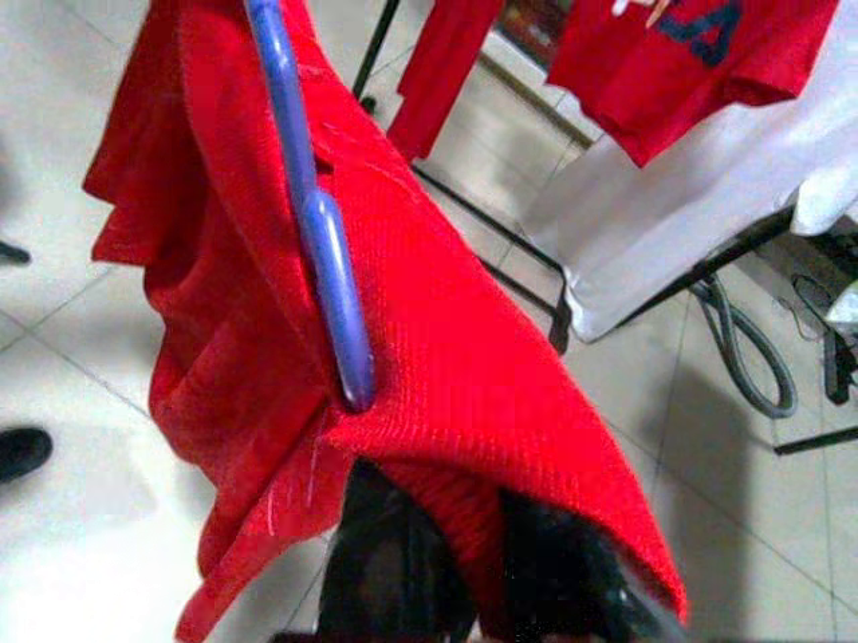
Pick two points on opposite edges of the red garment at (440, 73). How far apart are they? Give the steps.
Real size ≈ 9.7 cm
Opposite edges: (410, 58), (462, 84)
Apparent size = sqrt((462 - 410)^2 + (84 - 58)^2) = 58 px
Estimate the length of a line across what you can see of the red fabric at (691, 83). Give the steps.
Real size ≈ 37.6 cm
Opposite edges: (553, 83), (805, 83)
Apparent size = 805 - 553 = 252 px
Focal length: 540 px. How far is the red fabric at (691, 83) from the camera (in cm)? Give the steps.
Distance from the camera = focal length * real size / apparent size = 540 * 37.6 / 252 = 80.6 cm
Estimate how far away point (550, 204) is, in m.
1.143
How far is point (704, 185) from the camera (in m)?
0.901
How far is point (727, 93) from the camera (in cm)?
71.9
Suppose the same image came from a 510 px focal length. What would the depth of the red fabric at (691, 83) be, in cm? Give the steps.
Distance from the camera = focal length * real size / apparent size = 510 * 37.6 / 252 = 76.1 cm
